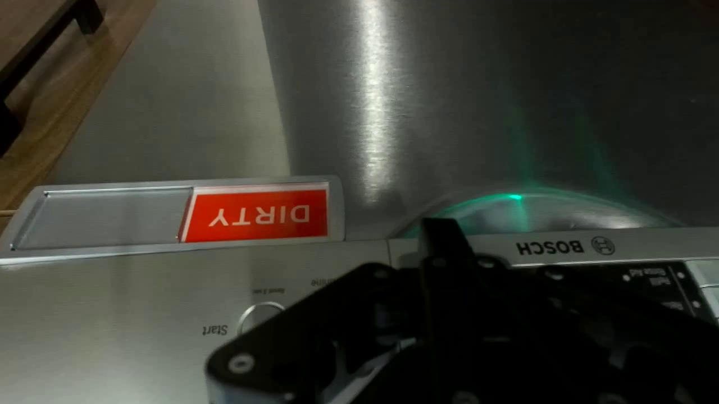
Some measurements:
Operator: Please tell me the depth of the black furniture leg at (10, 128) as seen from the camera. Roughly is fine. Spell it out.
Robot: three hundred three millimetres
